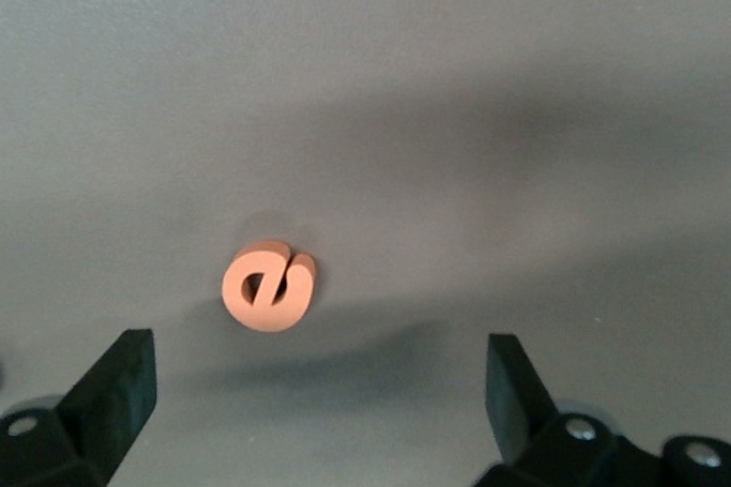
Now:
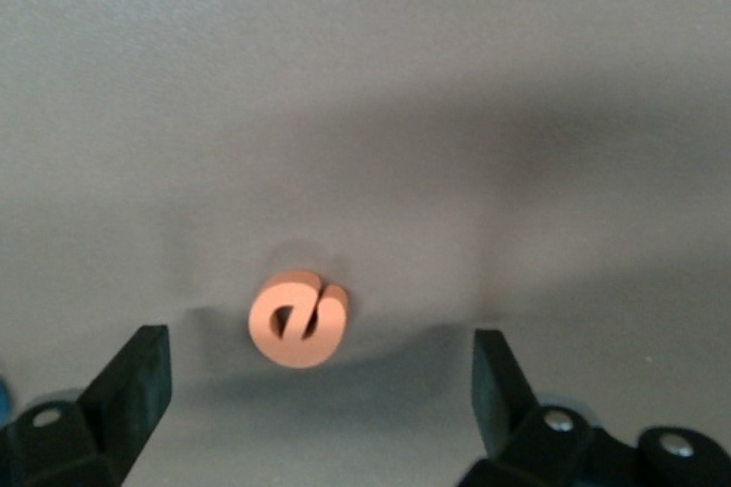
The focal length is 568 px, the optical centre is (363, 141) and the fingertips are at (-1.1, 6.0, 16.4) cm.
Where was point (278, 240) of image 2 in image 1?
[258, 222]
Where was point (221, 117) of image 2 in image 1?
[195, 96]
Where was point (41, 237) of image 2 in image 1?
[26, 213]
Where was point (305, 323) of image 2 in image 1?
[274, 289]
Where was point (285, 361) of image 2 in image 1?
[258, 326]
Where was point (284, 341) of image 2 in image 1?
[255, 306]
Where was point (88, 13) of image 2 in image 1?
out of view
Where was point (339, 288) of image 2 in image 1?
[308, 257]
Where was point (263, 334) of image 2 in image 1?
[236, 300]
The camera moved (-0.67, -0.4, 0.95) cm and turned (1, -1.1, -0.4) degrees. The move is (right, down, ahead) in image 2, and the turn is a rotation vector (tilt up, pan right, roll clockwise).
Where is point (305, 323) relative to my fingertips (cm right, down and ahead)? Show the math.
In image 1: (274, 289)
Lens distortion: small
Corrected for the turn = (274, 289) rotated by (-1, 1.1, 0.4) degrees = (284, 299)
Shift in y = 299 - 323 = -24 px
Pixels from centre = 299 - 141 = 158 px
Depth = (focal length * move down - pixels from centre * move ahead) / shift = (568 * (-0.4) - 158 * 0.95) / (-24) = (-227.2 - 150.1) / (-24) = -377.3 / (-24) = 15.7 cm
Right of the camera = (x - centre x) * depth / focal length = (305 - 363) * 15.7 / 568 = -1.6 cm
Down from the camera = (y - centre y) * depth / focal length = (323 - 141) * 15.7 / 568 = 5.0 cm
From the fingertips = (right, down, depth) - fingertips = (-1.6, 5.0, 15.7) - (-1.1, 6.0, 16.4) = (-0.5, -1.0, -0.7) cm
Between the fingers? yes
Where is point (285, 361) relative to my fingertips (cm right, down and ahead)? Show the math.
In image 1: (258, 326)
Lens distortion: small
Corrected for the turn = (258, 326) rotated by (-1, 1.1, 0.4) degrees = (267, 336)
Shift in y = 336 - 361 = -25 px
Pixels from centre = 336 - 141 = 195 px
Depth = (focal length * move down - pixels from centre * move ahead) / shift = (568 * (-0.4) - 195 * 0.95) / (-25) = (-227.2 - 185.25) / (-25) = -412.45 / (-25) = 16.5 cm
Right of the camera = (x - centre x) * depth / focal length = (285 - 363) * 16.5 / 568 = -2.3 cm
Down from the camera = (y - centre y) * depth / focal length = (361 - 141) * 16.5 / 568 = 6.4 cm
From the fingertips = (right, down, depth) - fingertips = (-2.3, 6.4, 16.5) - (-1.1, 6.0, 16.4) = (-1.2, 0.4, 0.1) cm
Between the fingers? yes
